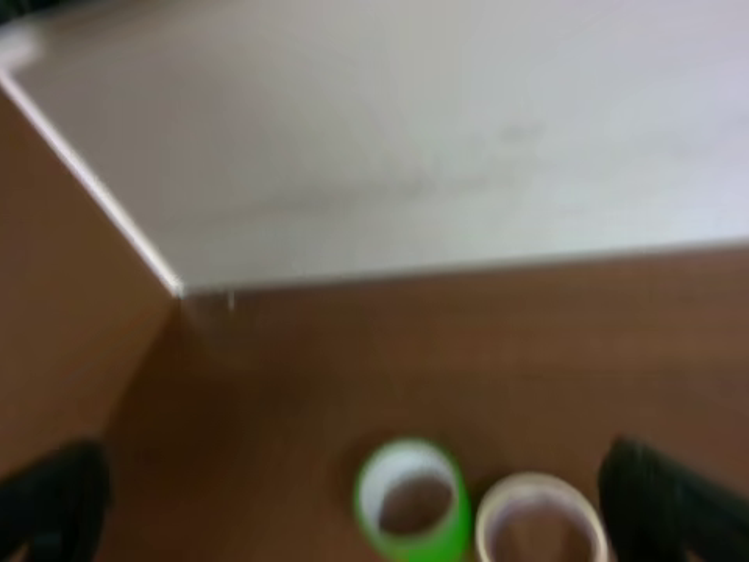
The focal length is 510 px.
Straight-line range from the fingertips to the white tape roll @ <531, 490>: 14.4 inches.
The green tape roll @ <406, 461> sits 14.7 inches from the gripper's fingertips.
